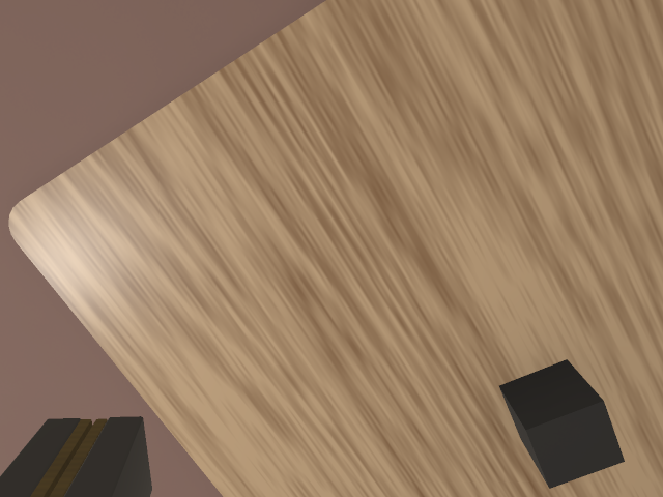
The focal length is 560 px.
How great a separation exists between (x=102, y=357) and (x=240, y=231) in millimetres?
77

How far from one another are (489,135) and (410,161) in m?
0.03

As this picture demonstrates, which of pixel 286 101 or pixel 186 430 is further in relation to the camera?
pixel 186 430

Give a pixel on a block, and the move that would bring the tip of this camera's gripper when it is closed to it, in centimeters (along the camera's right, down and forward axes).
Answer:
[561,424], offset (12.0, 2.3, 9.7)

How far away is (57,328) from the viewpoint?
207mm

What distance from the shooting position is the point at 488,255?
204mm

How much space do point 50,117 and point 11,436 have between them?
5.20 inches

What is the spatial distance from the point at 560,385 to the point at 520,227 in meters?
0.06

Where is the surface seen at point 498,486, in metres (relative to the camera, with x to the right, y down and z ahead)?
(0.070, 0.100, 0.237)

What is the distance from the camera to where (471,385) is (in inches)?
8.69

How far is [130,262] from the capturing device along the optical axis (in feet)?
0.65

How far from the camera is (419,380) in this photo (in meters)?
0.22

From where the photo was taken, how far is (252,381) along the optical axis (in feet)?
0.71

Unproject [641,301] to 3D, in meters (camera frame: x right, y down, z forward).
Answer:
(0.115, 0.020, 0.213)

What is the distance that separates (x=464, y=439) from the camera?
229 mm

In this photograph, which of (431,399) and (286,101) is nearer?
(286,101)

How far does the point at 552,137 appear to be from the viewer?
7.52 inches

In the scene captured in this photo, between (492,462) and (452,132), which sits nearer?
(452,132)
